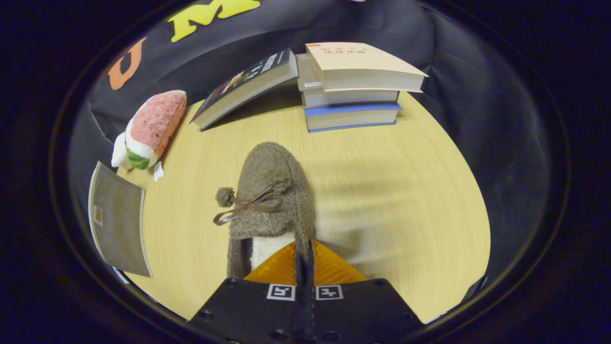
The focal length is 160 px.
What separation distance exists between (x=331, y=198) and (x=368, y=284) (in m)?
0.130

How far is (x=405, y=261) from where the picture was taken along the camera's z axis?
13.1 centimetres

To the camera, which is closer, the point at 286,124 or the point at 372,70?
the point at 372,70

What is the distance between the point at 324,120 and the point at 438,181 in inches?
8.15

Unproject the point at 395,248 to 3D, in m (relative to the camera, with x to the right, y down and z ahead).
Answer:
(0.102, 0.101, 0.143)

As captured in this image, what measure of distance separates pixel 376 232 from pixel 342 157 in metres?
0.121

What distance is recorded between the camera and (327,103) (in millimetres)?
216

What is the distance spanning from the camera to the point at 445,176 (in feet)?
0.582

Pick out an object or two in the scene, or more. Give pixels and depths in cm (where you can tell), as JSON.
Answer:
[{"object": "brown fuzzy shoe", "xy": [267, 189]}, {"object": "dark book", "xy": [244, 87], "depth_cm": 23.1}, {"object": "wooden table", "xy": [396, 199], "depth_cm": 17.4}, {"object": "plush toy", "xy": [149, 127]}]

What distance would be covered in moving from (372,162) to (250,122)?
0.239 m

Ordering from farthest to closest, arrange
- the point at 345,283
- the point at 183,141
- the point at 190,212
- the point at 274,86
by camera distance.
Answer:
1. the point at 183,141
2. the point at 274,86
3. the point at 190,212
4. the point at 345,283

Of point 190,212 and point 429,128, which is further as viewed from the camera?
point 429,128

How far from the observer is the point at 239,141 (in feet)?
0.860

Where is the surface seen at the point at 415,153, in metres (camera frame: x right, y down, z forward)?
(0.171, -0.033, 0.206)

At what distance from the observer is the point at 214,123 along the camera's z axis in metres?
0.317

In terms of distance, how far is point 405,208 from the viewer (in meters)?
0.166

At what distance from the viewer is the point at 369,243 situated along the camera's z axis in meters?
0.152

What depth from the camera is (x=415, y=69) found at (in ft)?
0.477
